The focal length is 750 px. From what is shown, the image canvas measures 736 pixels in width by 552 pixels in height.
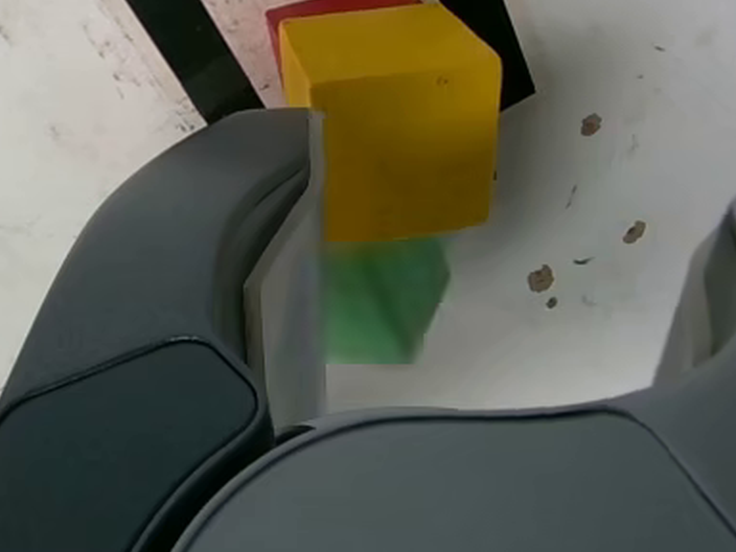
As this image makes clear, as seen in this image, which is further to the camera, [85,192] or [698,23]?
[698,23]

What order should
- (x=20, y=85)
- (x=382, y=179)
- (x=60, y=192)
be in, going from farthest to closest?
(x=60, y=192) > (x=20, y=85) > (x=382, y=179)

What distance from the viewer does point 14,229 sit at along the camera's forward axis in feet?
0.744

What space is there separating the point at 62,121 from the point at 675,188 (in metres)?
0.219

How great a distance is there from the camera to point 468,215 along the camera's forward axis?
0.168 metres

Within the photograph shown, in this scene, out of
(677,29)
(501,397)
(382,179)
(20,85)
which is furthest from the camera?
(501,397)

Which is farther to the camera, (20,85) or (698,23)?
(698,23)

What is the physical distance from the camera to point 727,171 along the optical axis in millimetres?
291

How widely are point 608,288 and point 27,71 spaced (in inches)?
9.06

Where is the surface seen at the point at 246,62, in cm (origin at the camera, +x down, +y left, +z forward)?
(-6.4, 3.6, 21.6)

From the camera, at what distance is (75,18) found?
19.5 centimetres

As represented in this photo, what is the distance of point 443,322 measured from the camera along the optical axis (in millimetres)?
299

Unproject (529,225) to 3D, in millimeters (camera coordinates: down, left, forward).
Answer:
(-19, -59, 281)

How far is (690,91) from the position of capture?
26.5 cm

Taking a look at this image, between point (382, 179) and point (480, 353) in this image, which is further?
point (480, 353)

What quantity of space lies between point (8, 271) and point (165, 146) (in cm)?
6.8

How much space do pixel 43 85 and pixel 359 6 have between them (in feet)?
0.306

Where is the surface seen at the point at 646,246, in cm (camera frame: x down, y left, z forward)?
(-1.2, -10.8, 30.2)

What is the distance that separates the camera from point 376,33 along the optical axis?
0.164 metres

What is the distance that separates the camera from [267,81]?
221 mm

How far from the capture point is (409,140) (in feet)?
0.504

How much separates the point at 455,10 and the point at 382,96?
0.093m

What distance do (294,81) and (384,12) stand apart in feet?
0.095
